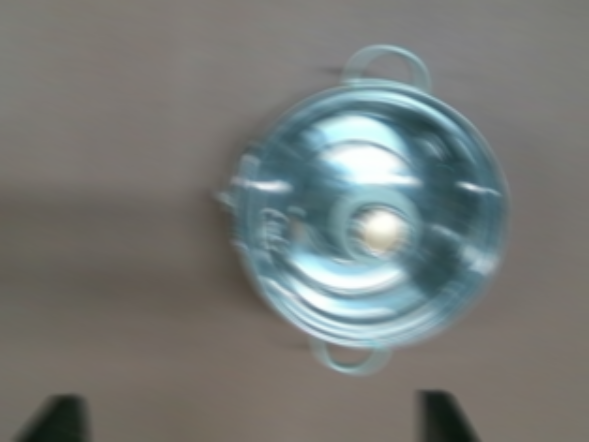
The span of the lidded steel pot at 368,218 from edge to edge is nine inches.
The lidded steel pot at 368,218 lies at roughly eighteen inches from the camera.
